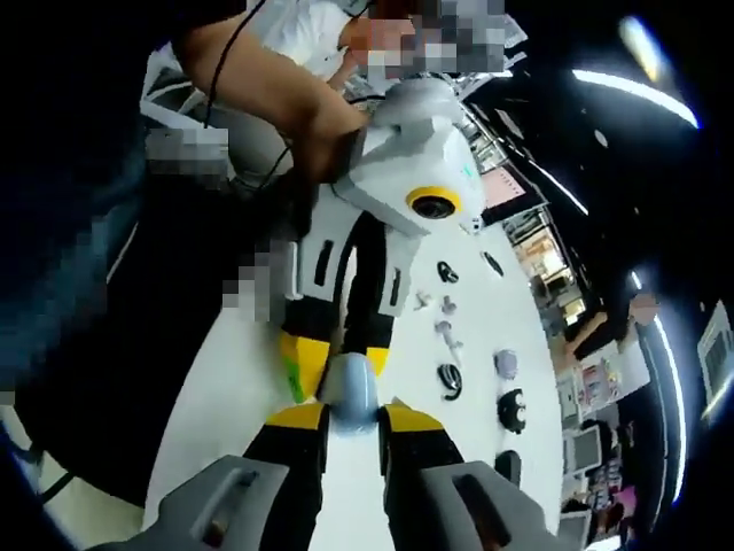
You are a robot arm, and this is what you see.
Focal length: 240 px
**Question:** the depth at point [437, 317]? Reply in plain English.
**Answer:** Point [437, 317] sits about 28.9 cm away.

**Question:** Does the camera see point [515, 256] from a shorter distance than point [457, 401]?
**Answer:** No

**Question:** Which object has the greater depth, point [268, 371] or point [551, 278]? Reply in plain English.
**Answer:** Point [551, 278] lies farther out.

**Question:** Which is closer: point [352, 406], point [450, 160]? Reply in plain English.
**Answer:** Pretty sure it's point [450, 160].

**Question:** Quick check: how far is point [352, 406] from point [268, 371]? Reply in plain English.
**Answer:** Straight line: 5.9 cm.

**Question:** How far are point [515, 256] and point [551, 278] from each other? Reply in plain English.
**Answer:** That's roughly 475.9 cm.

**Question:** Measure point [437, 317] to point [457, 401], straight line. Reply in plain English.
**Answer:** About 10.6 cm.

